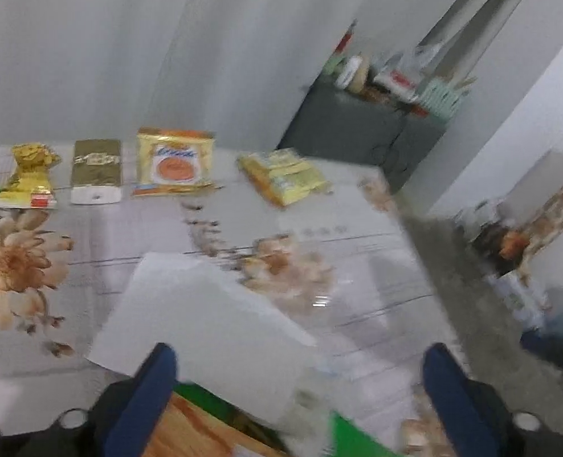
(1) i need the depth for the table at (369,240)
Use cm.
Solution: 44.6 cm
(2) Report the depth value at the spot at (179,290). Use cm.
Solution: 29.6 cm
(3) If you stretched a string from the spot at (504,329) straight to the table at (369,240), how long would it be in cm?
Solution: 120.7 cm
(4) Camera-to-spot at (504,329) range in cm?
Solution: 122.7 cm
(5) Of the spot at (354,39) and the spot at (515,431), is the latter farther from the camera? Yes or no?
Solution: no
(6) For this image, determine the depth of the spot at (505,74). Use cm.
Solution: 108.7 cm
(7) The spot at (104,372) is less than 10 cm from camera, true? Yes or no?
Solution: no
